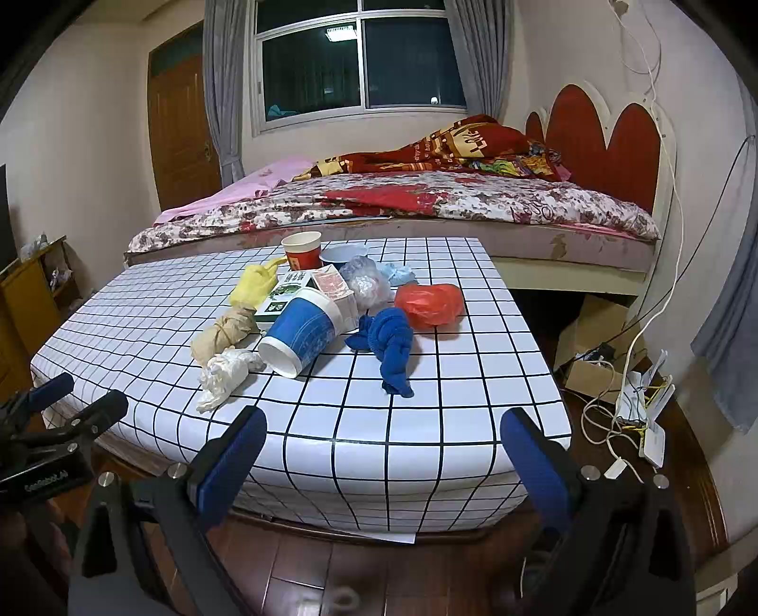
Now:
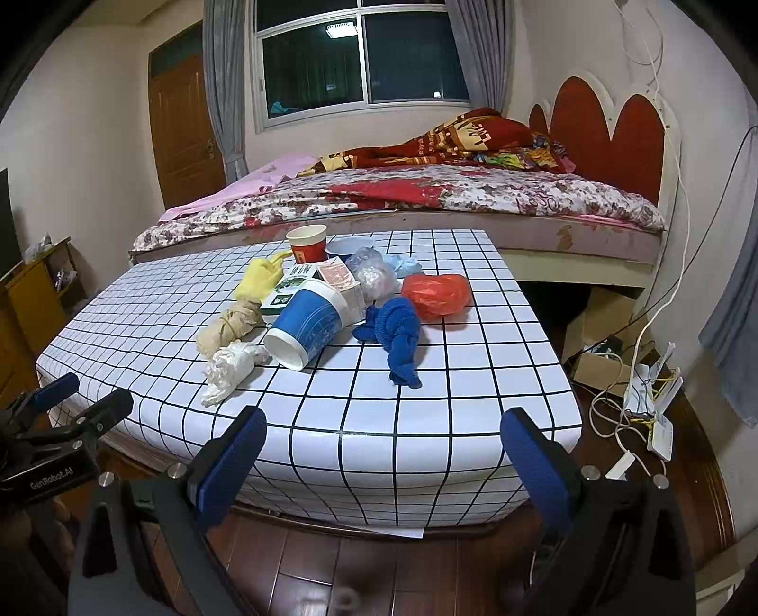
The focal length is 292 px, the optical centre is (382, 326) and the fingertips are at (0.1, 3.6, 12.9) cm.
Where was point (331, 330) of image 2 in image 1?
[324, 338]
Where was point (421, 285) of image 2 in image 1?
[414, 295]
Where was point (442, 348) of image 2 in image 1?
[434, 358]
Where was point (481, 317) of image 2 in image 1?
[473, 326]
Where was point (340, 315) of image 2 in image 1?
[333, 324]
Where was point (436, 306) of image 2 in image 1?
[429, 316]
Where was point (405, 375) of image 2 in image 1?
[397, 385]
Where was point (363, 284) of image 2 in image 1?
[356, 293]
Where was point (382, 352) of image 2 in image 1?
[374, 361]
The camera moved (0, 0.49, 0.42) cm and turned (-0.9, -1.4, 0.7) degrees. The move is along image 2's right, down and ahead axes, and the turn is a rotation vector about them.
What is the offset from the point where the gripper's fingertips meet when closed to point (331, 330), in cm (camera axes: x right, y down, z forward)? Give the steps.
In image 1: (324, 338)
Lens distortion: small
With the camera's turn undone = (324, 338) rotated by (0.9, 1.4, -0.7) degrees = (332, 334)
Shift in y = 334 - 330 = 4 px, too small to triangulate
Estimated depth ≈ 31.0 cm
Right of the camera = (x - centre x) * depth / focal length = (331 - 382) * 31.0 / 292 = -5.4 cm
Down from the camera = (y - centre y) * depth / focal length = (330 - 326) * 31.0 / 292 = 0.4 cm
From the fingertips = (right, down, depth) - fingertips = (-5.4, 0.4, 31.0) - (0.1, 3.6, 12.9) = (-5.5, -3.2, 18.1) cm
Between the fingers? no
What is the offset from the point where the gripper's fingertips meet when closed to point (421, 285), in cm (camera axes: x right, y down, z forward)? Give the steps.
In image 1: (414, 295)
Lens distortion: small
With the camera's turn undone = (414, 295) rotated by (0.9, 1.4, -0.7) degrees = (421, 290)
Shift in y = 290 - 285 = 5 px, too small to triangulate
Estimated depth ≈ 31.5 cm
Right of the camera = (x - centre x) * depth / focal length = (421 - 382) * 31.5 / 292 = 4.2 cm
Down from the camera = (y - centre y) * depth / focal length = (285 - 326) * 31.5 / 292 = -4.4 cm
From the fingertips = (right, down, depth) - fingertips = (4.2, -4.4, 31.5) - (0.1, 3.6, 12.9) = (4.1, -8.0, 18.6) cm
Between the fingers? no
